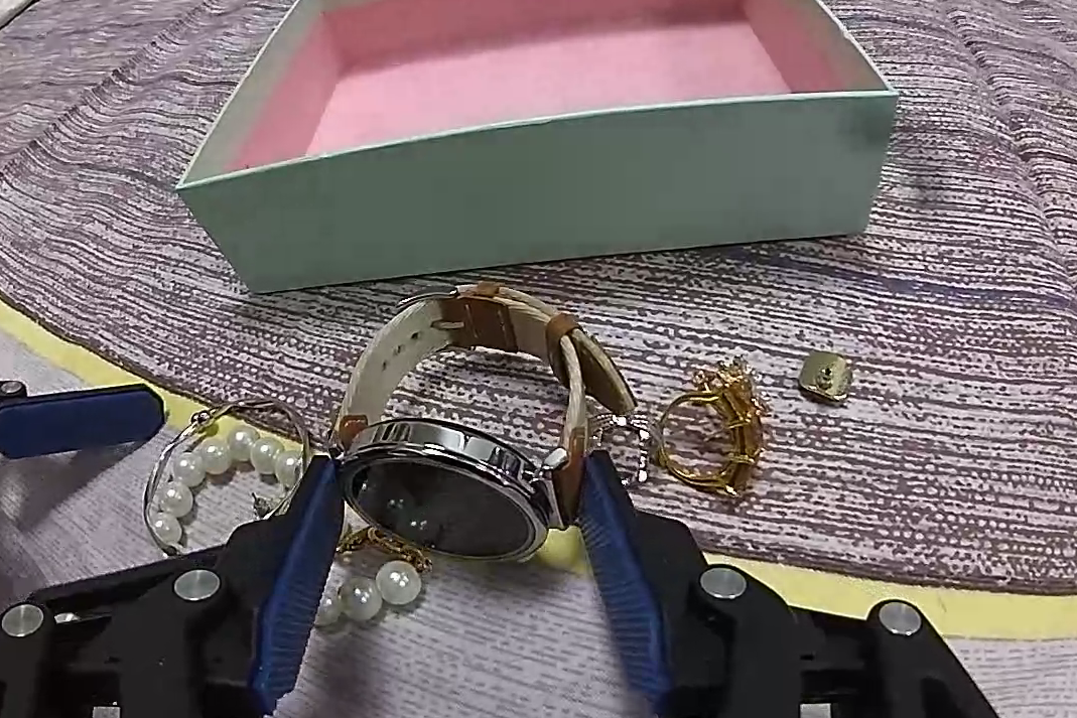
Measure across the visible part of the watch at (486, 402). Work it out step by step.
Actual size ≈ 6.0 cm
Opposite edges: (411, 542), (541, 302)
Size in the image = √((541 − 411)² + (542 − 302)²) = 273 px
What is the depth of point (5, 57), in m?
0.450
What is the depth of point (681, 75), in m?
0.224
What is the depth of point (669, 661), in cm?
6.4
